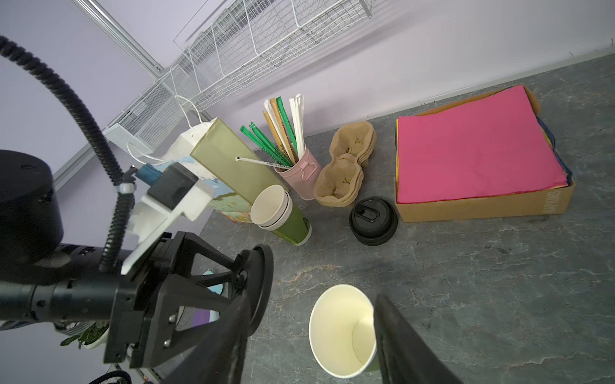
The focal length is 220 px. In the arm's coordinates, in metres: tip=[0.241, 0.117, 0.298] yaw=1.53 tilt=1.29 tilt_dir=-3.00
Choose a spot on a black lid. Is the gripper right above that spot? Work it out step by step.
Black lid: pixel (372, 219)
Where the gripper would land: (429, 372)
Offset right in the picture ~ -0.017 m
Offset up in the picture ~ 0.206 m
Picture right, in the arm's axes = (cos(yaw), sin(yaw)) = (cos(1.53), sin(1.53)) = (0.041, 0.999)
Picture up, in the arm's axes = (-sin(yaw), cos(yaw)) = (-0.999, 0.041)
Move = offset right * picture right + offset up * picture up = -0.017 * (0.041, 0.999) + 0.206 * (-0.999, 0.041) = (-0.206, -0.009) m
Goal = tip + move = (0.241, 0.117) + (-0.206, -0.009) = (0.035, 0.108) m
Distance to move = sqrt((-0.206)**2 + (-0.009)**2) = 0.206 m
Lined up (within 0.02 m)? 0.206 >= 0.02, so no
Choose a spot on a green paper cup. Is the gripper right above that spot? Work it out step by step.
Green paper cup: pixel (291, 226)
Where the gripper would land: (429, 372)
Offset right in the picture ~ -0.173 m
Offset up in the picture ~ 0.224 m
Picture right, in the arm's axes = (cos(yaw), sin(yaw)) = (cos(1.53), sin(1.53)) = (0.041, 0.999)
Picture up, in the arm's axes = (-sin(yaw), cos(yaw)) = (-0.999, 0.041)
Move = offset right * picture right + offset up * picture up = -0.173 * (0.041, 0.999) + 0.224 * (-0.999, 0.041) = (-0.231, -0.164) m
Goal = tip + move = (0.241, 0.117) + (-0.231, -0.164) = (0.010, -0.047) m
Distance to move = sqrt((-0.231)**2 + (-0.164)**2) = 0.283 m
Lined up (within 0.02 m)? 0.283 >= 0.02, so no
